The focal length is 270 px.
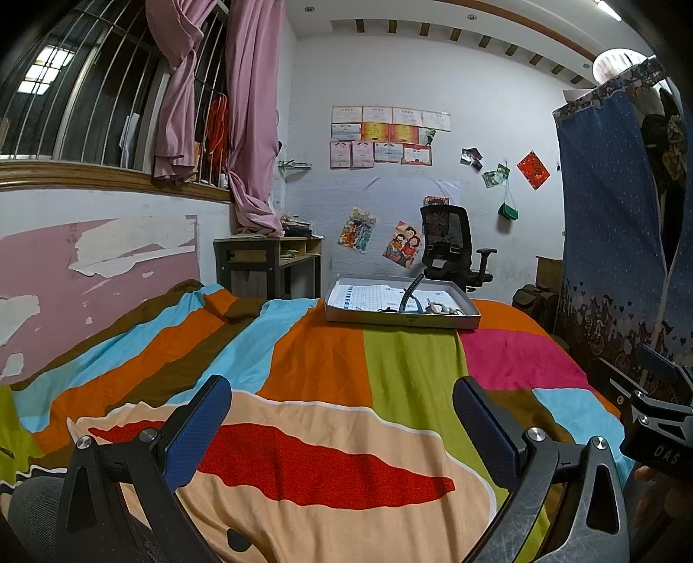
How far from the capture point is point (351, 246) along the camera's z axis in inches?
96.30

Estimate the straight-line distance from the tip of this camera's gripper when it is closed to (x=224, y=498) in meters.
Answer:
0.213

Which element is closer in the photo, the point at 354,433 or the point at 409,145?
the point at 354,433

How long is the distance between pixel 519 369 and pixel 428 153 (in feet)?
7.569

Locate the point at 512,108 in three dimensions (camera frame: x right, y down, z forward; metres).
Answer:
(1.815, -2.061, 1.838)

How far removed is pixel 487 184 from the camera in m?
2.108

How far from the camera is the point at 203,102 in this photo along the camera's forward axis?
3.331 feet

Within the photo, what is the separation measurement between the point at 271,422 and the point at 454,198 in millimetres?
2461

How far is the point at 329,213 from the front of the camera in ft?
7.859

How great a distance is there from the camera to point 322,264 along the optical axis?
8.257 ft

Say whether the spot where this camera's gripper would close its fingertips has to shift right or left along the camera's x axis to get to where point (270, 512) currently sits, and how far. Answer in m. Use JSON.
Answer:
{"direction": "left", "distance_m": 0.070}

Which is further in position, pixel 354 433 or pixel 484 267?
pixel 484 267

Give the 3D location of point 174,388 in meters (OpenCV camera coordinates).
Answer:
(-0.358, 0.187, 0.464)

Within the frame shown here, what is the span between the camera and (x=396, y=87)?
6.546 ft

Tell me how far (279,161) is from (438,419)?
2405mm

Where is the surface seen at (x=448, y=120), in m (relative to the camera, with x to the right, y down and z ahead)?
(1.040, -1.763, 2.009)

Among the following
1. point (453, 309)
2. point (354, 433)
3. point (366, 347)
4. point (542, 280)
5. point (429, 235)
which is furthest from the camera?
point (429, 235)

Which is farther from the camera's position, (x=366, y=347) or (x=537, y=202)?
(x=537, y=202)

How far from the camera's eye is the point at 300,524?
0.186 m

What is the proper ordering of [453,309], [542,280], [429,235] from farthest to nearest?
[429,235] → [542,280] → [453,309]

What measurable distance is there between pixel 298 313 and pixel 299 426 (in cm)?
47.0

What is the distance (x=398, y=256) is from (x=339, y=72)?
2083mm

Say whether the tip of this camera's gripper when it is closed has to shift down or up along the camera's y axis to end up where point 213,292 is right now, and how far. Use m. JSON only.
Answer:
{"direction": "up", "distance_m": 0.070}

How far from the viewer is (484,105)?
1.896 m

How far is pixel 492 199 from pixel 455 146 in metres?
0.621

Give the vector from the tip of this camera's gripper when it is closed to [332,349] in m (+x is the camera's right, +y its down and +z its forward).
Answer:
(-0.018, 0.058, 0.374)

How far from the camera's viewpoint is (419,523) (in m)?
0.193
